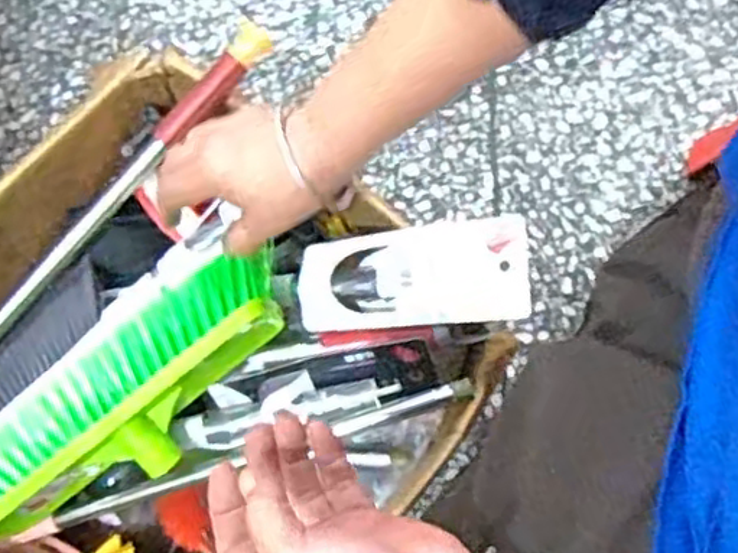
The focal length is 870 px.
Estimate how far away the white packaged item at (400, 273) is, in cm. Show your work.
Opposite edges: (297, 284), (529, 267)
Real span ≈ 16.5 cm
Span in the image = √((529 − 297)² + (284 − 267)²) = 233 px
Depth = focal length × real span / span in the image = 870 × 16.5 / 233 = 61.6 cm
